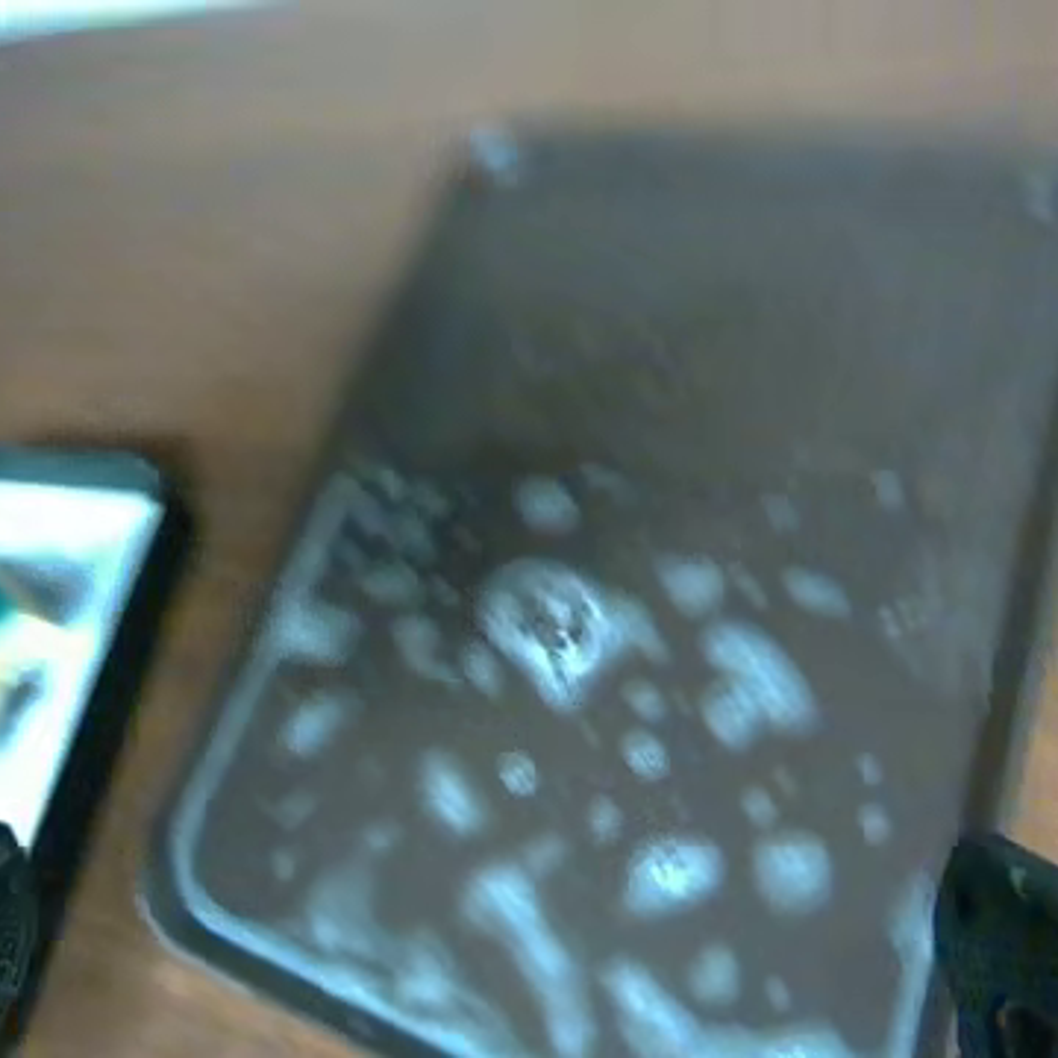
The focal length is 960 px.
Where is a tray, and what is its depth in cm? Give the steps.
Position in the image: (724, 412)
Endpoints: (309, 506), (1029, 668)
Apparent span = sqrt((1029 - 309)^2 + (668 - 506)^2) = 738 px
True span: about 29.7 cm
Depth = focal length * true span / apparent span = 960 * 29.7 / 738 = 38.6 cm
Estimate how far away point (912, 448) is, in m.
0.364
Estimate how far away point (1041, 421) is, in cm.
35.2
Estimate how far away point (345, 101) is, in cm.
57.2
